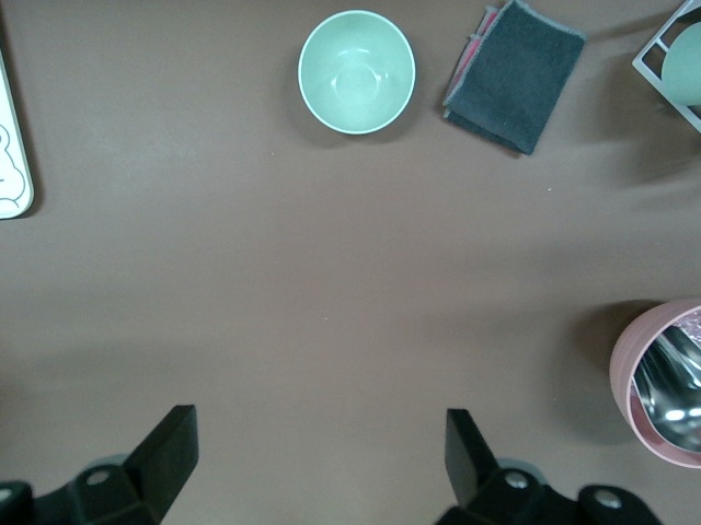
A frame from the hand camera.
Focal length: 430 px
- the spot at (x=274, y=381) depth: 22 inches
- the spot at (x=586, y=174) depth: 20 inches
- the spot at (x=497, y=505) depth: 4 inches
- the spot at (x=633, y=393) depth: 20 inches
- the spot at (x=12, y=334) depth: 21 inches
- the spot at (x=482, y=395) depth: 22 inches
